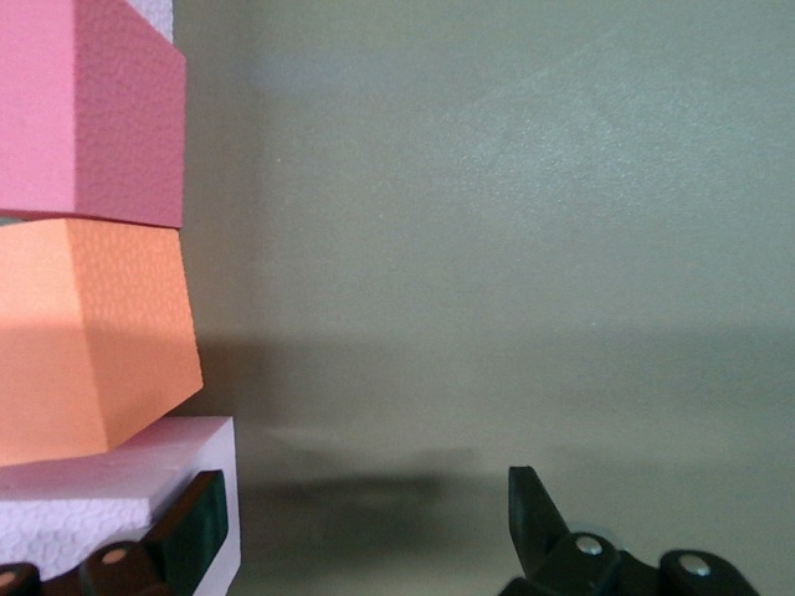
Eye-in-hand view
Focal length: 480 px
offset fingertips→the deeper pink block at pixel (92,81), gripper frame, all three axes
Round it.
7cm left, 12cm up, 3cm back.

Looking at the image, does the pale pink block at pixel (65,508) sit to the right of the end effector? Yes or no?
No.

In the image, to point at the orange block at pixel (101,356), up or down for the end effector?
Up.

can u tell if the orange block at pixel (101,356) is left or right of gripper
Left.

